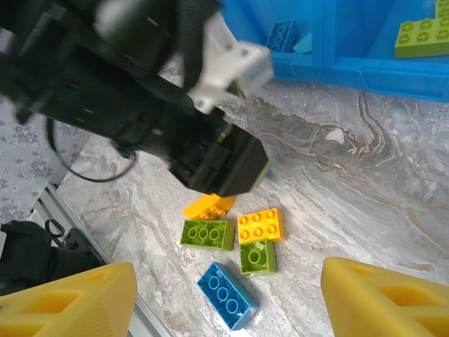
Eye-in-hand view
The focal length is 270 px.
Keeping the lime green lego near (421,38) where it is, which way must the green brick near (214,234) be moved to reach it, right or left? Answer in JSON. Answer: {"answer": "right"}
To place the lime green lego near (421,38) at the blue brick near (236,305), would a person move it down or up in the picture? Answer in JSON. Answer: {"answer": "down"}
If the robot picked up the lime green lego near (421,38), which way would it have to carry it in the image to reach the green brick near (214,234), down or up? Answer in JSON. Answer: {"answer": "down"}
